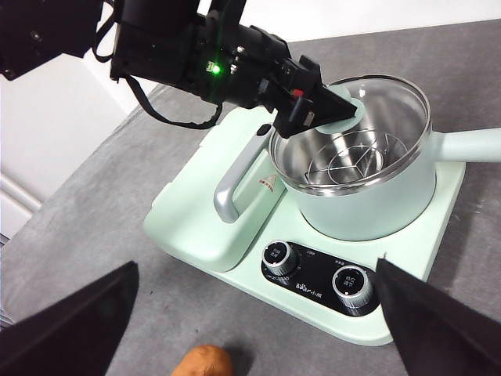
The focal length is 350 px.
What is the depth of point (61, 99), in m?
1.41
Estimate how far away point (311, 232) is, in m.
0.40
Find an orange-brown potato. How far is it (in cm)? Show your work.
Position in the image: (206, 359)
Opposite edges: (182, 360), (230, 360)
Apparent size = 230 - 182 = 48 px
Real size ~ 5.1 cm
Depth = focal length * real size / apparent size = 350 * 5.1 / 48 = 37.2 cm
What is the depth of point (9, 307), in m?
0.64
